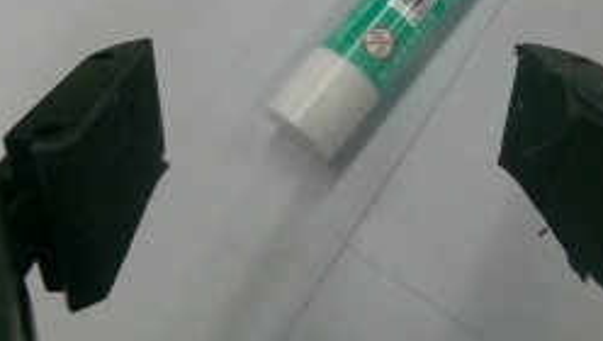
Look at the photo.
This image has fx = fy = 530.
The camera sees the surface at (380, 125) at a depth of 173 millimeters.
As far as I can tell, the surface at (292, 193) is 171 millimeters from the camera.
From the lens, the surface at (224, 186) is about 174 millimeters away.
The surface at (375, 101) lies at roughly 162 millimeters from the camera.
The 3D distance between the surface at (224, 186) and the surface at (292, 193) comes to 23 millimeters.
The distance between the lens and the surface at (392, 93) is 175 millimeters.
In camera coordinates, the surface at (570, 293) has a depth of 155 millimeters.
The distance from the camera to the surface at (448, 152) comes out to 168 millimeters.
